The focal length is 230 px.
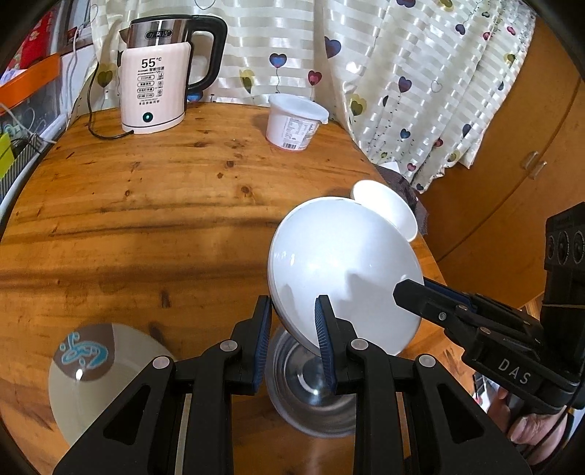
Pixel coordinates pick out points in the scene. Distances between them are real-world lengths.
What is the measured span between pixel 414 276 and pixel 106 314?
0.913 feet

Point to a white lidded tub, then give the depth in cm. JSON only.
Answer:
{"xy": [292, 124], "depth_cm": 35.4}

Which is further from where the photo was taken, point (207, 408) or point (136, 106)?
point (136, 106)

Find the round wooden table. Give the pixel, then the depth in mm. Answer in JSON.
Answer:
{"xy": [146, 219], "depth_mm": 233}

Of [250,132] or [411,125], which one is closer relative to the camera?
[250,132]

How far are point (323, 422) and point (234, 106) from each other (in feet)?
2.060

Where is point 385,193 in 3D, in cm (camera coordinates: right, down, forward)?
(14.6, -8.0, 32.0)

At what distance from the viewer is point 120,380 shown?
117 millimetres

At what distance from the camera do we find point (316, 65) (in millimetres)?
483

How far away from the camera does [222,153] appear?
0.344 meters

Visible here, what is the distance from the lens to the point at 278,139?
39.0 cm

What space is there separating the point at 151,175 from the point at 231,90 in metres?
0.352

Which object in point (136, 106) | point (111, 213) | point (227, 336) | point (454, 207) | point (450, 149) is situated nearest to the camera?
point (227, 336)

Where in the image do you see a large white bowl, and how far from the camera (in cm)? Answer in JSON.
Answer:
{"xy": [339, 266], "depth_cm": 17.1}

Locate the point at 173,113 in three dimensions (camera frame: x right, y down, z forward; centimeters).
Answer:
(-22.7, -25.5, 33.5)

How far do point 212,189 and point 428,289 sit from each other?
281 millimetres

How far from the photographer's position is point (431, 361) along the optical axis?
61mm

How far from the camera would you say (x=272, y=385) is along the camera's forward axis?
148mm

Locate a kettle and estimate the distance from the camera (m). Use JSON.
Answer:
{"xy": [157, 84], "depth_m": 0.261}

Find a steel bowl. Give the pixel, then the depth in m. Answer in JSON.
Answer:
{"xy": [307, 387], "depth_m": 0.181}

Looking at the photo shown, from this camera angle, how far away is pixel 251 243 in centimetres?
26.2

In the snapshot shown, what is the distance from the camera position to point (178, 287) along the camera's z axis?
204 mm
